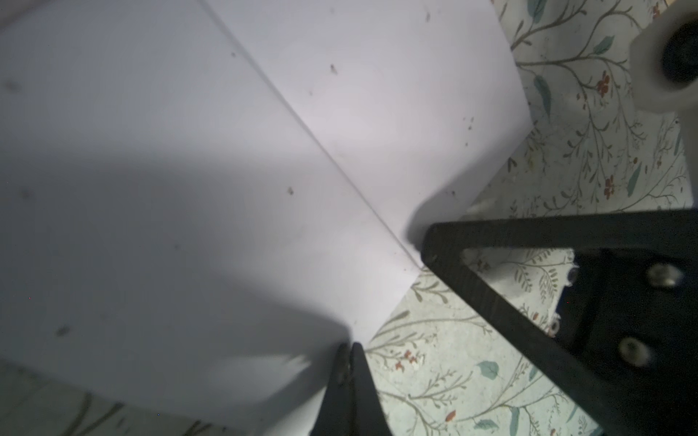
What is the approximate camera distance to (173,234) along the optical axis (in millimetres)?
65

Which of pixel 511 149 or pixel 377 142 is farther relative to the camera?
pixel 511 149

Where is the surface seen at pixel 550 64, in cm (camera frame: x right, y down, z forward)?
(10.9, -7.8, 13.3)

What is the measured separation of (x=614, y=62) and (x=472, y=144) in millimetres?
153

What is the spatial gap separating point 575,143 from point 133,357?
23.7 cm

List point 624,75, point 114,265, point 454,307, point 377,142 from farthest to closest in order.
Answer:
point 624,75 > point 454,307 > point 377,142 > point 114,265

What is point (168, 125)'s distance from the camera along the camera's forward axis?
6.1cm

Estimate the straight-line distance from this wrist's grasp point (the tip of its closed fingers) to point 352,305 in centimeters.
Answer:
1.9

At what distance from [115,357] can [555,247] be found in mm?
131

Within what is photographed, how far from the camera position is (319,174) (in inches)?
3.11

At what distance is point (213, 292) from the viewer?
0.072 metres

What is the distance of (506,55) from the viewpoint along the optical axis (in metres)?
0.115

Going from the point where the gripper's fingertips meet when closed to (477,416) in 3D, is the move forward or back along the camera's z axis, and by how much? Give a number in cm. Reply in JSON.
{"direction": "forward", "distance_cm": 5.7}

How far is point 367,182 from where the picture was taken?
8.8cm

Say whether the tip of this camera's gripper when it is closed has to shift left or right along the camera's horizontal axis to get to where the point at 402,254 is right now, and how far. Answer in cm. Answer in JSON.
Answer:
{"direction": "right", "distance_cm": 2.3}

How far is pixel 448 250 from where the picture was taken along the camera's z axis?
9.4 centimetres

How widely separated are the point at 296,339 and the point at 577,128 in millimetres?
201

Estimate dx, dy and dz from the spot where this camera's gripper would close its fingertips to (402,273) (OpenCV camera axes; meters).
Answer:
(0.024, -0.029, 0.011)

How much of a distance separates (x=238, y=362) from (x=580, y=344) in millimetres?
115

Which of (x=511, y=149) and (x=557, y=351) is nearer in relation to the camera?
(x=557, y=351)

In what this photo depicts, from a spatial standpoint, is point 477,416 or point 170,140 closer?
point 170,140

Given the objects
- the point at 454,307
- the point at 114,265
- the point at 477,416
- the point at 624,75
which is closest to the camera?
the point at 114,265

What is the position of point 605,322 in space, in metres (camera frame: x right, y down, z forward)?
(0.082, 0.031, 0.079)

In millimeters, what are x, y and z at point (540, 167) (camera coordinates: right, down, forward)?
(111, -28, 142)

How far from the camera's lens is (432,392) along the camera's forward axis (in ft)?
0.417

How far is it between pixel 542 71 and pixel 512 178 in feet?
0.182

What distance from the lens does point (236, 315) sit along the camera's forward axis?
76mm
